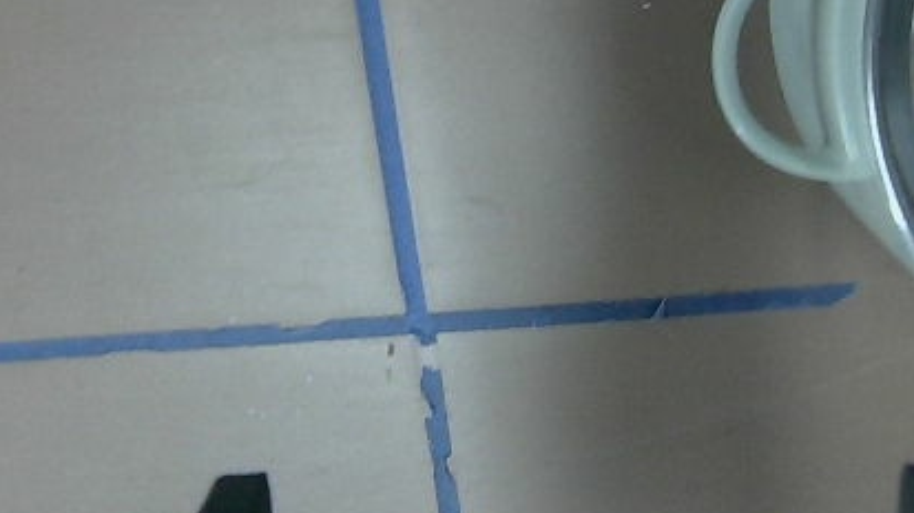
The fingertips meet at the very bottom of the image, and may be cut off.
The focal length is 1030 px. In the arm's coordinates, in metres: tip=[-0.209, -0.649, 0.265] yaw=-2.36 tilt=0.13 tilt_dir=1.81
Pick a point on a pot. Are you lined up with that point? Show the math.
Pot: pixel (897, 54)
Where the gripper would land: (574, 115)
Offset right in the picture ≈ 0.085 m
Offset up in the picture ≈ 0.048 m
Picture right, in the arm's axes = (cos(yaw), sin(yaw)) = (cos(-2.36), sin(-2.36)) = (-0.710, -0.704)
Picture up, in the arm's axes = (-sin(yaw), cos(yaw)) = (0.704, -0.710)
Move = offset right × picture right + offset up × picture up = 0.085 × (-0.710, -0.704) + 0.048 × (0.704, -0.710) = (-0.027, -0.094) m
New position = tip + move = (-0.209, -0.649) + (-0.027, -0.094) = (-0.236, -0.743) m
Distance to move = √((-0.027)² + (-0.094)²) = 0.098 m
Lined up (within 0.02 m)? 0.098 ≥ 0.02, so no
